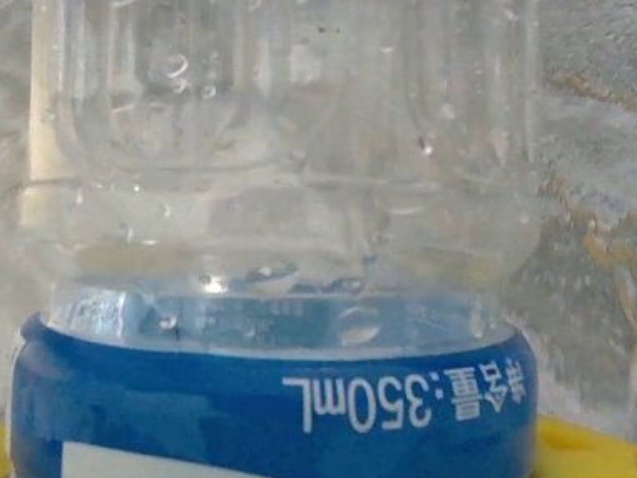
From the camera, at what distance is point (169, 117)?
225 mm

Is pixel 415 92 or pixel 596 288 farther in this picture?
pixel 415 92

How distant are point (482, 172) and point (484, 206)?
0.033ft

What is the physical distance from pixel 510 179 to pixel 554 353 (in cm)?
5.0

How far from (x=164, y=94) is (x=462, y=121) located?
102 mm

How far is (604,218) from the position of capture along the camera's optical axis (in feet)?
0.61

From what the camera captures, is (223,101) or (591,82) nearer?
(591,82)

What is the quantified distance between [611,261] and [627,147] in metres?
0.03

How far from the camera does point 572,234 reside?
18.8 cm

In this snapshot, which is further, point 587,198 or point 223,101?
point 223,101

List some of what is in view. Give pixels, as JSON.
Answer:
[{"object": "clear bottle", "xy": [286, 134]}]

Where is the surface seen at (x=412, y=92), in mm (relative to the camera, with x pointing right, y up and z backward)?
(29, 46, -208)

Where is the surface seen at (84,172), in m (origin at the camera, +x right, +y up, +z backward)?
(-0.086, 0.024, -0.233)

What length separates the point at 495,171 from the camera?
199mm

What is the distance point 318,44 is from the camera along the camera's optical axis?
21.4cm

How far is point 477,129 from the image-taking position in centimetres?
20.2

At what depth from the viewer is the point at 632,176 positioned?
18.6 cm

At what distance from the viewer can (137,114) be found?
0.750 feet
